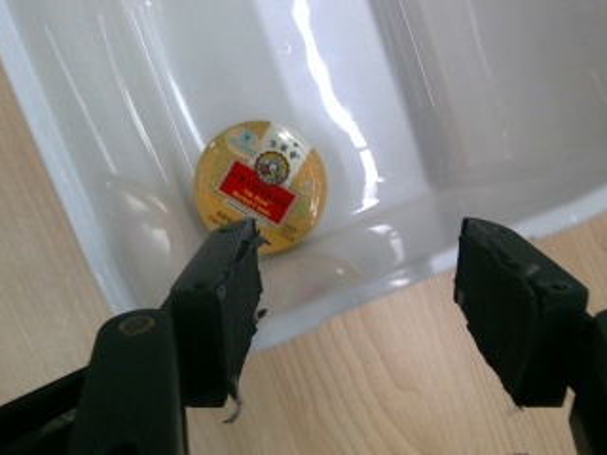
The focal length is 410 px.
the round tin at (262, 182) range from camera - 21.3 cm
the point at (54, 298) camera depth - 23.9 cm
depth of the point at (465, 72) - 24.7 cm
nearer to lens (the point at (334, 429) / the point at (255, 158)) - the point at (255, 158)
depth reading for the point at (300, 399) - 25.3 cm
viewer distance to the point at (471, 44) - 24.5 cm
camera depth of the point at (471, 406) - 26.2 cm
